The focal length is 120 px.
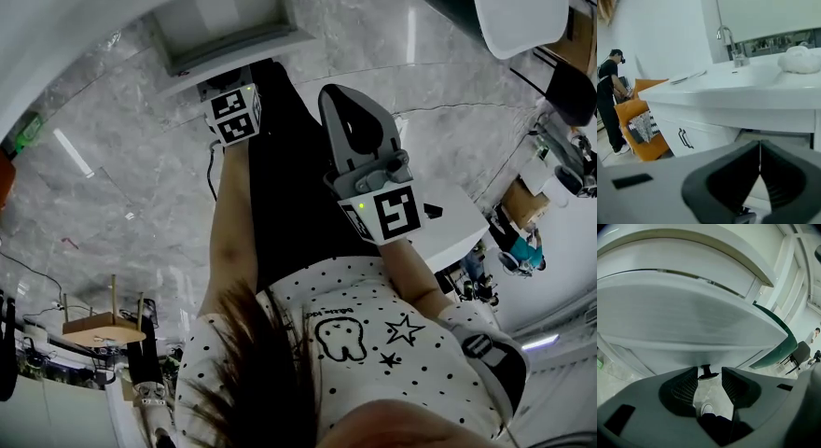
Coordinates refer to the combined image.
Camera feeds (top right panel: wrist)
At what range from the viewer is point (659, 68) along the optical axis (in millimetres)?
1515

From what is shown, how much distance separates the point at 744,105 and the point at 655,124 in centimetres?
106.2

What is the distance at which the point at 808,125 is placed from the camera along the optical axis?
22.9 cm

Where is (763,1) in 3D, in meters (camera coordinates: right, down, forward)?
(0.302, -0.750, 0.550)

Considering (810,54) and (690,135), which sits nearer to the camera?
(810,54)

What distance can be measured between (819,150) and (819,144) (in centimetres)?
2.3

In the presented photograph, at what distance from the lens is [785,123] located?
267mm

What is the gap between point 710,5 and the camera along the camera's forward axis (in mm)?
775

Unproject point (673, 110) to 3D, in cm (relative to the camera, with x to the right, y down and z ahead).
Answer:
(-16.7, -0.3, 61.6)

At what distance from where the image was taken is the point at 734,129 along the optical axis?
1.528ft

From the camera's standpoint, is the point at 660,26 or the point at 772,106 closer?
the point at 772,106

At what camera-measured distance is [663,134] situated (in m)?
0.93

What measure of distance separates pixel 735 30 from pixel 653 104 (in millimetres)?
774

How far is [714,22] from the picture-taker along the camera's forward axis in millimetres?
837

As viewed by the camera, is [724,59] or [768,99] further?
[724,59]

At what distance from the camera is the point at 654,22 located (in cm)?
119.8

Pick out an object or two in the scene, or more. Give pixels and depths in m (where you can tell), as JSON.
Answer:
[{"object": "faucet", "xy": [735, 52], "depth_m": 0.660}, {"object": "orange chair", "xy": [651, 150]}, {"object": "white sink counter", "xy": [768, 85]}]

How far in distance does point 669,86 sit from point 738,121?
1.844 feet
